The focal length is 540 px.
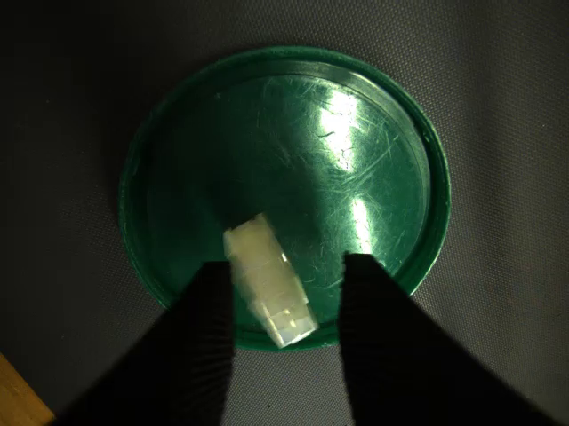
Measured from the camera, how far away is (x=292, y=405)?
18.2cm

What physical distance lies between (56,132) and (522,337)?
0.157 meters

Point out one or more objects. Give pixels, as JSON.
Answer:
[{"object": "white terminal", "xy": [266, 279]}, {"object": "green lid", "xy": [391, 160]}]

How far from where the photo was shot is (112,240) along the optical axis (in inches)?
6.32

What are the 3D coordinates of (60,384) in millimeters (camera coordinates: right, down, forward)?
(-74, 57, 180)

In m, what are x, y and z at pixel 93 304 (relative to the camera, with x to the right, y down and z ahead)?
(-0.059, 0.029, 0.169)

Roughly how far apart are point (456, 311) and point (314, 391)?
0.053 metres

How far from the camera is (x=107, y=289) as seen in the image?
0.167 m

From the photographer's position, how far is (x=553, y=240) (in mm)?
165

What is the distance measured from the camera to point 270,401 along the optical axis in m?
0.182

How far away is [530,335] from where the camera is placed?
0.179 metres

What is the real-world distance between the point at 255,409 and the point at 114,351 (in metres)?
0.051

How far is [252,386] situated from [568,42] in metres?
0.137

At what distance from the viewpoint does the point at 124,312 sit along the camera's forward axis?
0.560ft

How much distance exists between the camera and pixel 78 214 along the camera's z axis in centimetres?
15.7
